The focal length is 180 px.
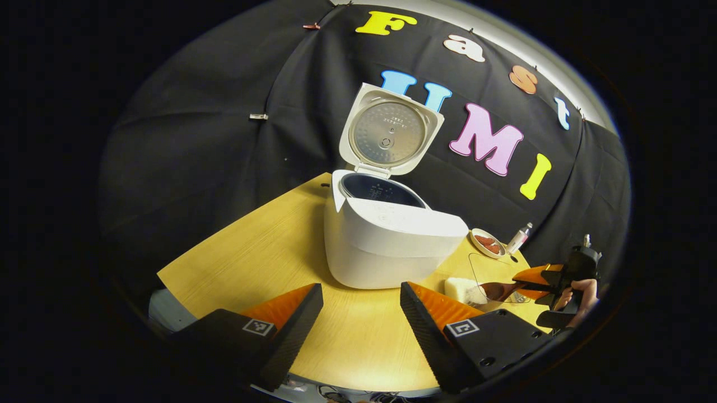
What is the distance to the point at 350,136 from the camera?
409 mm

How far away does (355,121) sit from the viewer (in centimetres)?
38.3

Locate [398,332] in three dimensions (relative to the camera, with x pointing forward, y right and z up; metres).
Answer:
(0.229, 0.064, -0.243)

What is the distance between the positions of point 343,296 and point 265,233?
228mm

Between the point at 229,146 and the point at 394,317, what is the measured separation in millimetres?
884

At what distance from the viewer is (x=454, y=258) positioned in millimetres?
505

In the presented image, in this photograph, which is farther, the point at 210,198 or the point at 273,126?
the point at 273,126

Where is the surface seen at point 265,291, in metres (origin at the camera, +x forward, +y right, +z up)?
(0.232, -0.156, -0.159)

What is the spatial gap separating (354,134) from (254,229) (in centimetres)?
35.0

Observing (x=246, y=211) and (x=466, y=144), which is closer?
(x=466, y=144)

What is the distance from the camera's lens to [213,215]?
653 millimetres

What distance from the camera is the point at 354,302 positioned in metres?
0.27

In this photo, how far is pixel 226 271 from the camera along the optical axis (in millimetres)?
229

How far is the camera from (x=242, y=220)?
36.3 centimetres

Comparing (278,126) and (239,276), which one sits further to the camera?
(278,126)

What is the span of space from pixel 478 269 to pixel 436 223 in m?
0.41

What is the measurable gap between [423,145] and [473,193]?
19.81 inches

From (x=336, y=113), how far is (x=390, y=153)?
1.471 ft

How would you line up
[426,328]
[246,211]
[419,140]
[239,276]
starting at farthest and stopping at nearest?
1. [246,211]
2. [419,140]
3. [239,276]
4. [426,328]

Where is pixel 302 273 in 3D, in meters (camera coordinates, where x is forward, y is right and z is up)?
(0.299, -0.109, -0.141)

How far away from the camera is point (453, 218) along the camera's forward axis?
0.29 meters

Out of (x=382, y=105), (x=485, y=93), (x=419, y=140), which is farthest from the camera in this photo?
(x=485, y=93)

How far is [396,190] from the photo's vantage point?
480mm
